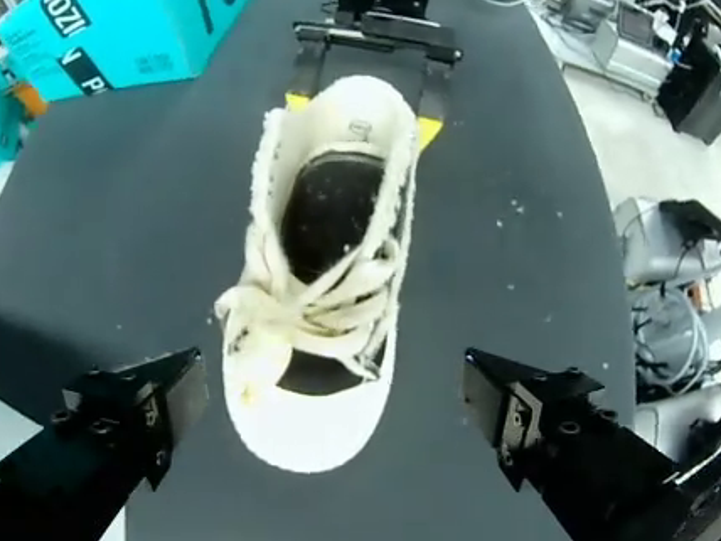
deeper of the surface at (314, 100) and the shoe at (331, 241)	the surface at (314, 100)
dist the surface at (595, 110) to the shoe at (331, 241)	70.0 inches
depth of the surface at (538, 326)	8.9 inches
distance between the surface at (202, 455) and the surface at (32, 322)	7.9 inches
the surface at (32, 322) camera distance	8.4 inches
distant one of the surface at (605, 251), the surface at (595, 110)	the surface at (595, 110)
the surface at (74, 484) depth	1.5 inches
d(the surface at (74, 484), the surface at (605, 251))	13.0 inches
